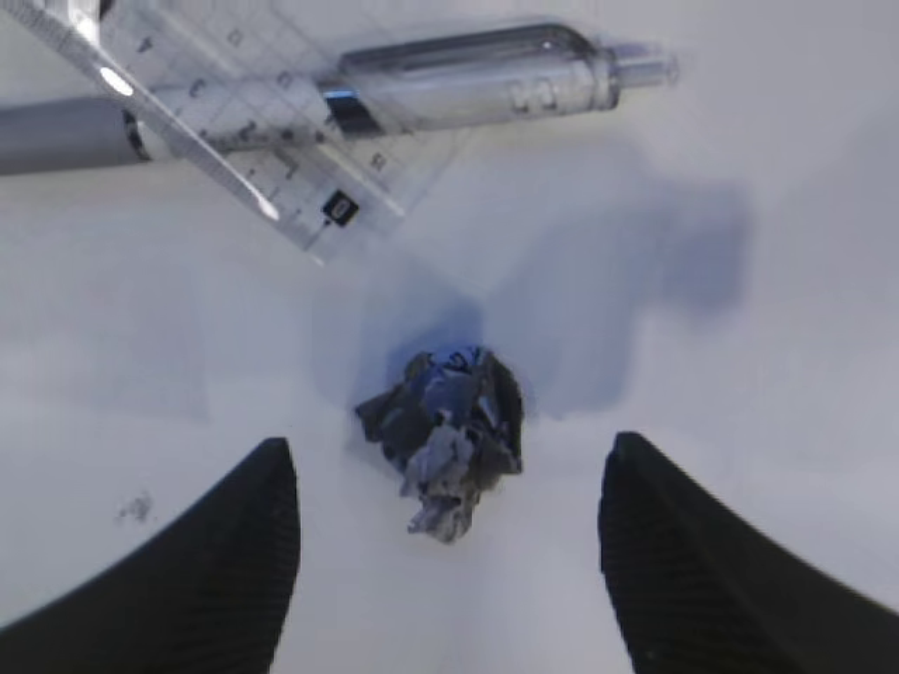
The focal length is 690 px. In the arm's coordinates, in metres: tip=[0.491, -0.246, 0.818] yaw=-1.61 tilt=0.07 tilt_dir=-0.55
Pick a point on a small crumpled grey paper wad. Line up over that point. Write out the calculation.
Small crumpled grey paper wad: pixel (447, 438)
Going straight down, the gripper lands at: (445, 454)
Error right in the picture ≈ 0.001 m
Error up in the picture ≈ 0.003 m
Picture right, in the arm's axes = (cos(yaw), sin(yaw)) = (cos(-1.61), sin(-1.61)) = (-0.039, -0.999)
Picture up, in the arm's axes = (-sin(yaw), cos(yaw)) = (0.999, -0.039)
Move = error right × picture right + error up × picture up = 0.001 × (-0.039, -0.999) + 0.003 × (0.999, -0.039) = (0.003, -0.001) m
New position = tip + move = (0.491, -0.246) + (0.003, -0.001) = (0.494, -0.247) m
Length of the move = √(0.003² + (-0.001)²) = 0.003 m
Already lined up (within 0.02 m)? 0.003 < 0.02, so yes
